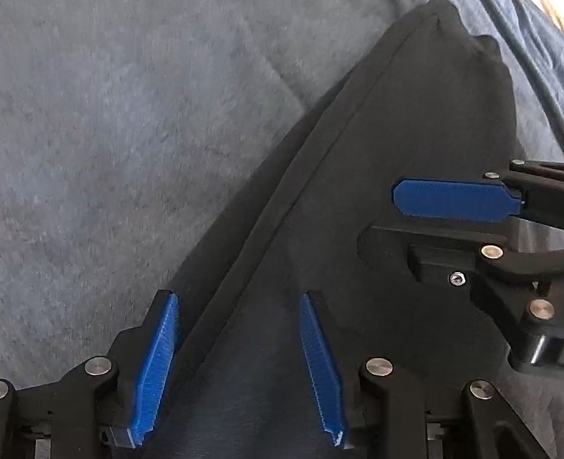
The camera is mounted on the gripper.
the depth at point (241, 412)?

12.1 cm

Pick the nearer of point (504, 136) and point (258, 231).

point (258, 231)

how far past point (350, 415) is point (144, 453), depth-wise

3.8 cm

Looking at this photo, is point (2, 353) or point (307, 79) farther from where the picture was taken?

point (307, 79)

